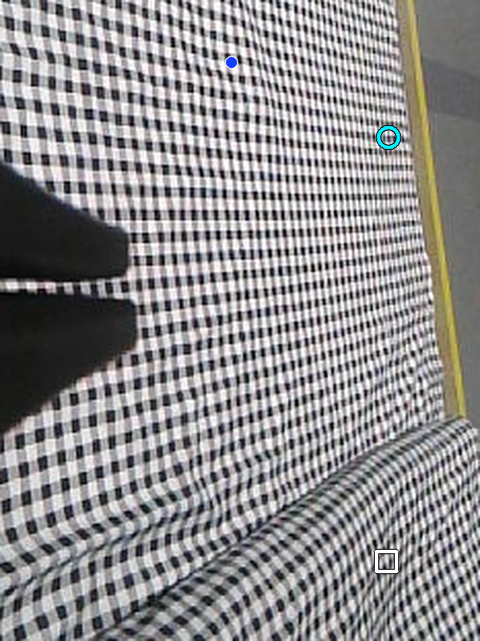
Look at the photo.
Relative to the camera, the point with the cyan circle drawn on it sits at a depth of 1.412 meters.
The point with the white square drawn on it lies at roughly 1.111 meters from the camera.
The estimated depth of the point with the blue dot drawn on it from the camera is 1.053 meters.
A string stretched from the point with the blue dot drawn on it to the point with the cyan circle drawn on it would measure 0.419 meters.
